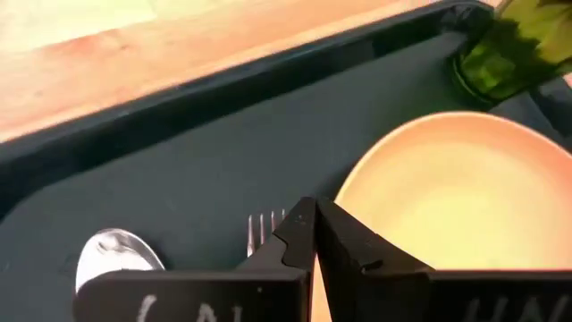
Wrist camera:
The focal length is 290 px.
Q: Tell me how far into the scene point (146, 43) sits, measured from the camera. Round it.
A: 20 centimeters
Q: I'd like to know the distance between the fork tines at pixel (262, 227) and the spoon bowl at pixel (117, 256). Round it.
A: 8 centimeters
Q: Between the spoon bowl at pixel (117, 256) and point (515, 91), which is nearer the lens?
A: the spoon bowl at pixel (117, 256)
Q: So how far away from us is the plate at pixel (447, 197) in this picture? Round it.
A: 20 centimeters
